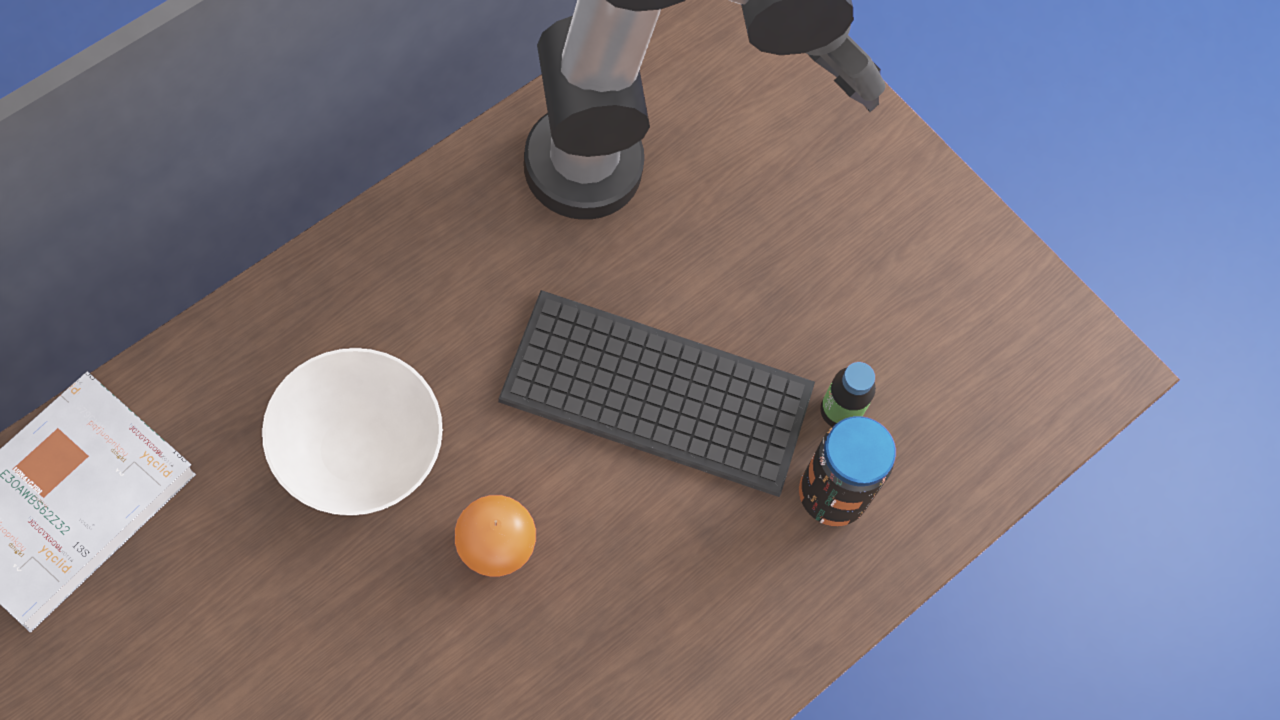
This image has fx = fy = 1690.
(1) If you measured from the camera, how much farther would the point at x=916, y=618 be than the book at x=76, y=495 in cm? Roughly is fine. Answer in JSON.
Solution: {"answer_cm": 96}
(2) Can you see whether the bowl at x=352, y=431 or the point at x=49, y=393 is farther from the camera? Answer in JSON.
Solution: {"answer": "point at x=49, y=393"}
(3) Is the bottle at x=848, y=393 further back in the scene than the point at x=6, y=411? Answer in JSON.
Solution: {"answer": false}
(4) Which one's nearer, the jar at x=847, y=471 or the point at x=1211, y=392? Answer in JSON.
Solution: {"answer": "jar at x=847, y=471"}
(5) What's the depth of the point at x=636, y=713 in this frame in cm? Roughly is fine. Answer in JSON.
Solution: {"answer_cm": 161}
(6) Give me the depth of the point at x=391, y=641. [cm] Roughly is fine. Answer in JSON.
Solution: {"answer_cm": 162}
